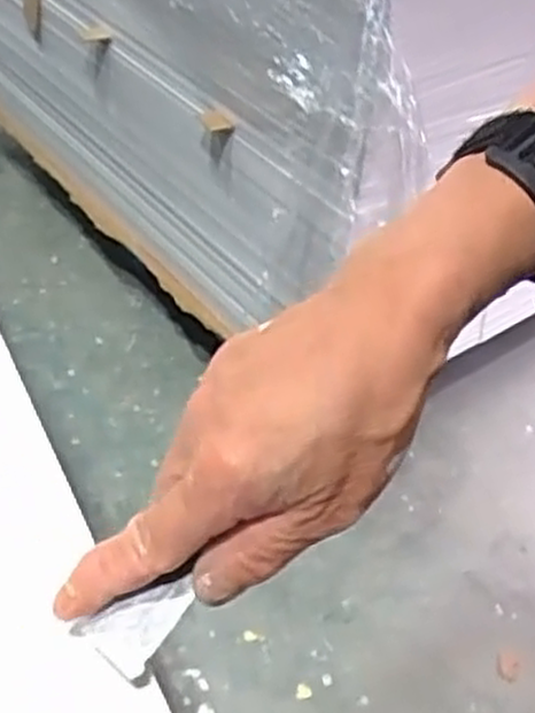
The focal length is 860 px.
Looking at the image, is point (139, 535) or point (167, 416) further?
point (167, 416)

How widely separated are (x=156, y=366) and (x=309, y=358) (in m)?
1.26

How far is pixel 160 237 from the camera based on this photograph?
145.7 centimetres

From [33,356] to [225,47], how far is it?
678 millimetres

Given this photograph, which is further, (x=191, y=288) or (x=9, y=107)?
(x=9, y=107)

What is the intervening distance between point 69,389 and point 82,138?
18.01 inches

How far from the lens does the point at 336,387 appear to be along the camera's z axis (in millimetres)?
268

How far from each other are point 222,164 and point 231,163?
0.049ft

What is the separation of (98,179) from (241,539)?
4.484 feet

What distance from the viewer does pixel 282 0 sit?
1009 mm

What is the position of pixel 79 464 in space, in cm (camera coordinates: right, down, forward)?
(-27.0, 15.1, 131.0)

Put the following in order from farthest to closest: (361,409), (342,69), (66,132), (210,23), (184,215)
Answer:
(66,132), (184,215), (210,23), (342,69), (361,409)

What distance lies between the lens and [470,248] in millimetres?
272

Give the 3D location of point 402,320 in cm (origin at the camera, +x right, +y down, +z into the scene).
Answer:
(4.2, -1.1, 26.9)

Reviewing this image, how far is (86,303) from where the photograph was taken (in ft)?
5.36

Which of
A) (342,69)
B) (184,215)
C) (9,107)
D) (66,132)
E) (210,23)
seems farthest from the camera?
(9,107)

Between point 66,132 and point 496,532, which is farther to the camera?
point 66,132

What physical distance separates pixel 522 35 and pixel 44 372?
0.93m

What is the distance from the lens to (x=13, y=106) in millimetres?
1758

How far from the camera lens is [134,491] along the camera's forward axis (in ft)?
4.26

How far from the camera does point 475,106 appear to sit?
108.0 cm

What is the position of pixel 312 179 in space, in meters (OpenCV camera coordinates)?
(0.055, -0.219, 1.052)

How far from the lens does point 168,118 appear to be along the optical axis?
1.29 m
